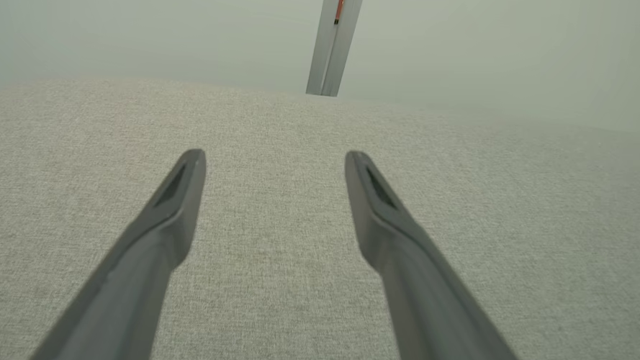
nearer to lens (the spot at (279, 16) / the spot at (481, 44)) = The spot at (279, 16)
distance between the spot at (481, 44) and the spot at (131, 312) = 903 millimeters
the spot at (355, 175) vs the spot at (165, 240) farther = The spot at (355, 175)
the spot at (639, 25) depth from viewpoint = 844 millimeters
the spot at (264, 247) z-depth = 245 millimeters
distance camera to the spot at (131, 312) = 60 millimeters
